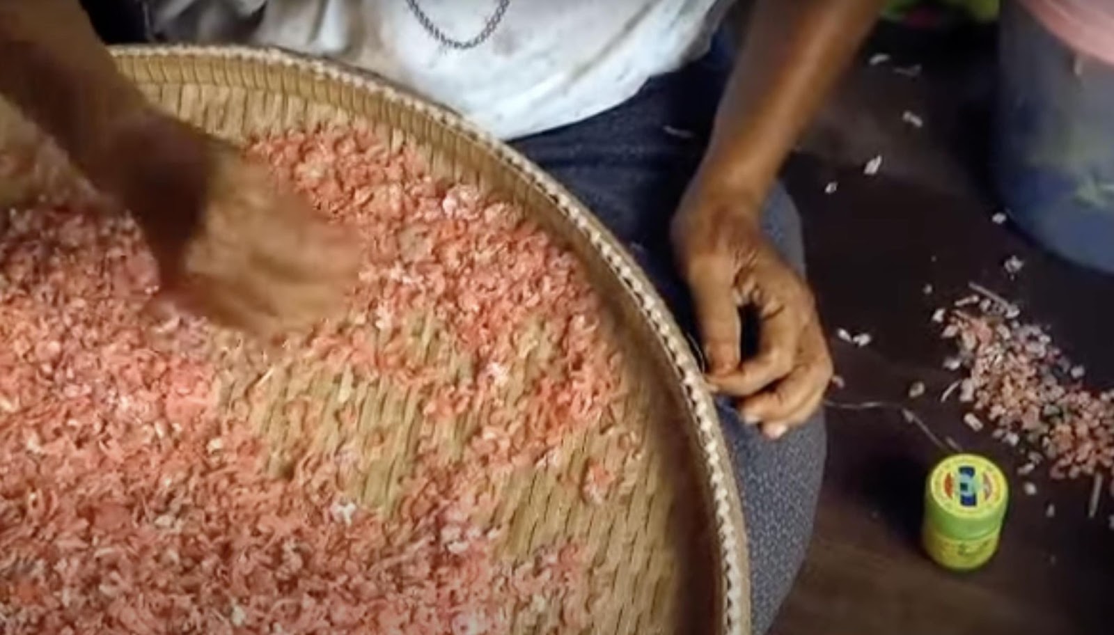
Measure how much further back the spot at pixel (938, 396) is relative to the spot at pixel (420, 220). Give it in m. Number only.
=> 0.39
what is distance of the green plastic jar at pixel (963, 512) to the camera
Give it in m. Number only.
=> 1.87
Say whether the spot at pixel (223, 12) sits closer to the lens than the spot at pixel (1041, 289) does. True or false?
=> True
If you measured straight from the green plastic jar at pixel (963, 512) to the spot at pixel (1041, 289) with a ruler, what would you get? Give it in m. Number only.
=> 0.24
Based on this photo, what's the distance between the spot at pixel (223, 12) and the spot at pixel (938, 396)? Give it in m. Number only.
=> 0.58
